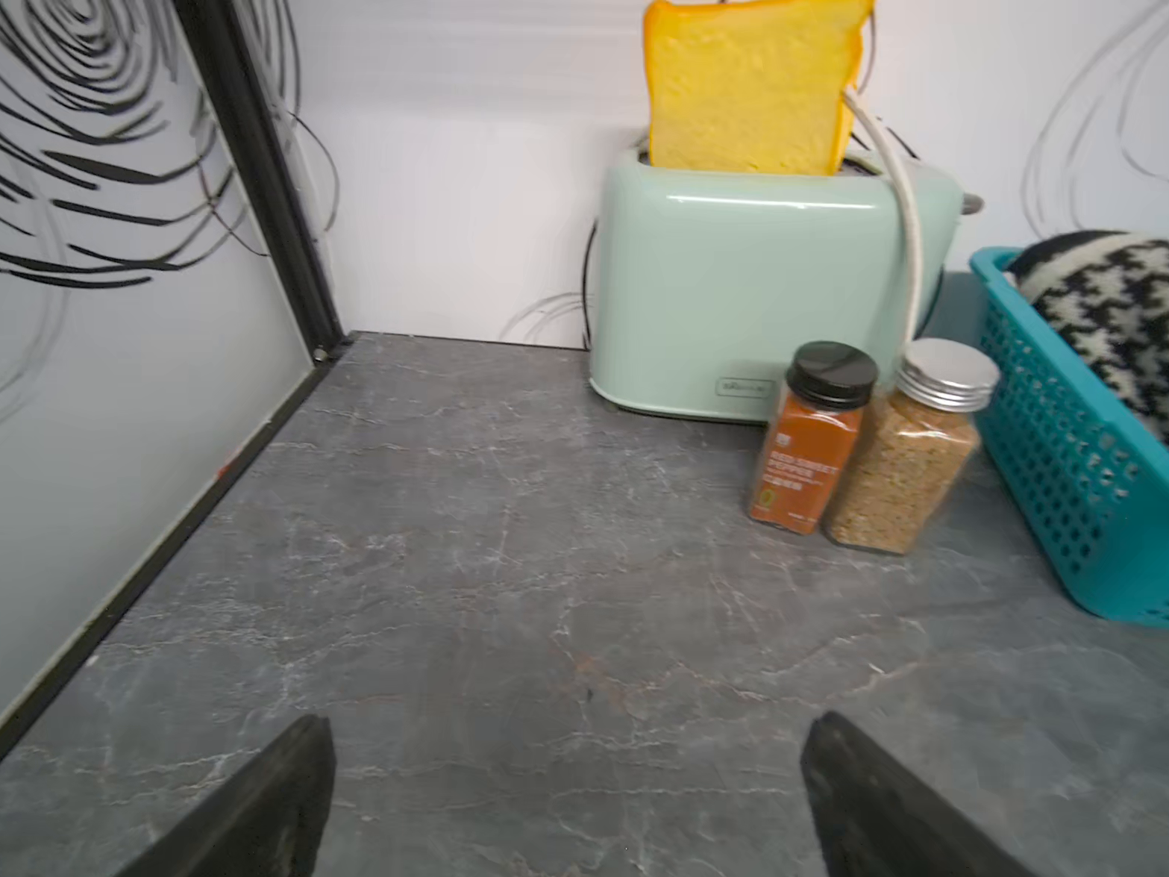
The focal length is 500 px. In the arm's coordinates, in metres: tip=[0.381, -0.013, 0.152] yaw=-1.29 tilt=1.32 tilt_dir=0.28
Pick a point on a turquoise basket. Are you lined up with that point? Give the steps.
Turquoise basket: at (1080, 458)
Where the gripper would land, going straight down: below the image
Error right in the image ≈ 0.273 m
Error up in the image ≈ 0.157 m
Image right, in the arm's axes = (cos(yaw), sin(yaw)) = (cos(-1.29), sin(-1.29)) = (0.277, -0.961)
Image up, in the arm's axes = (-sin(yaw), cos(yaw)) = (0.961, 0.277)
Move = error right × image right + error up × image up = 0.273 × (0.277, -0.961) + 0.157 × (0.961, 0.277) = (0.226, -0.219) m
Goal = tip + move = (0.381, -0.013) + (0.226, -0.219) = (0.607, -0.232) m
Distance to move = √(0.226² + (-0.219)²) = 0.315 m
Lined up (within 0.02 m)? 0.315 ≥ 0.02, so no
